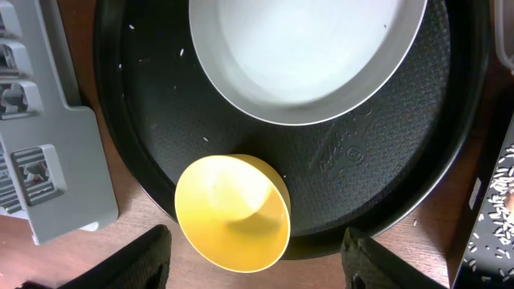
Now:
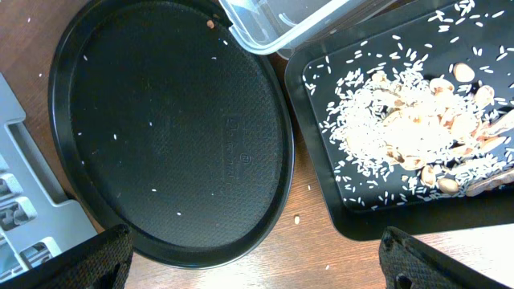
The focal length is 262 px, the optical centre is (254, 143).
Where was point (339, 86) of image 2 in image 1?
out of view
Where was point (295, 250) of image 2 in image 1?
hidden
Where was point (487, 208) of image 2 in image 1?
out of view
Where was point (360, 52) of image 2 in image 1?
out of view
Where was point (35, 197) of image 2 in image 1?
[46, 87]
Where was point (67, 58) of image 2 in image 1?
out of view
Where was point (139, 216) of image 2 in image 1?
[170, 160]
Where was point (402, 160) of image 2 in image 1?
out of view
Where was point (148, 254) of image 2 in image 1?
[169, 209]
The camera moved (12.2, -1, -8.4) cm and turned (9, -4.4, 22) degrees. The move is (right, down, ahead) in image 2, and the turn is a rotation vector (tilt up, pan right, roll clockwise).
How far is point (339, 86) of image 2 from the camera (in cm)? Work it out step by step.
In image 1: out of view, so can't triangulate
Estimated depth: about 25.6 cm
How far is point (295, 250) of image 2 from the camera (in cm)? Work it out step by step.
In image 1: hidden, so can't triangulate
Estimated depth: about 32.1 cm
